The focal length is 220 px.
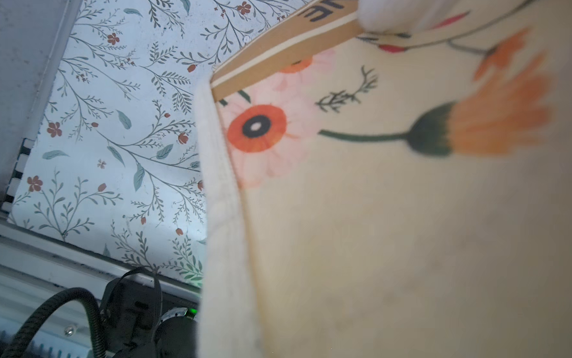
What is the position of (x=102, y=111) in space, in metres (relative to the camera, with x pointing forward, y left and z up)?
(0.250, 0.219, 0.076)

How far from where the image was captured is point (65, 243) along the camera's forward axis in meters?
0.24

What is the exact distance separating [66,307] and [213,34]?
342mm

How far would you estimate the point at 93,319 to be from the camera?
0.21 metres

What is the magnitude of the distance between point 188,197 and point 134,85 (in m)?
0.14

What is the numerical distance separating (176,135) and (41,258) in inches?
8.03

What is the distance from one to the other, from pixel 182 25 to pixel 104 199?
0.704 ft

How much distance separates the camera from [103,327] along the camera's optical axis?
0.22 m

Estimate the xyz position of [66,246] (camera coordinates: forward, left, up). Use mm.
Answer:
(241, 255, -73)

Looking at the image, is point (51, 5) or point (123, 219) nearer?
point (123, 219)

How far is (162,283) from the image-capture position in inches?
9.43

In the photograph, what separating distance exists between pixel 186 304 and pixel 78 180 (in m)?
0.18

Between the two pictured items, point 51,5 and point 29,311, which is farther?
point 51,5

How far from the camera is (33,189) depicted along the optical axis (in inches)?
9.52

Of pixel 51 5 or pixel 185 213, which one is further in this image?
pixel 51 5

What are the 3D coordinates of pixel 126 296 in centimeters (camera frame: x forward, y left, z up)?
(23.1, 17.5, -12.1)

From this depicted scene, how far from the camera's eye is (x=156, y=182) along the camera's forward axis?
24.8 cm

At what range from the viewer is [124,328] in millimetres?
221

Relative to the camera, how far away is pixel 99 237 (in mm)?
242

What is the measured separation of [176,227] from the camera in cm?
24.6

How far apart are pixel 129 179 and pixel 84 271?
0.366ft
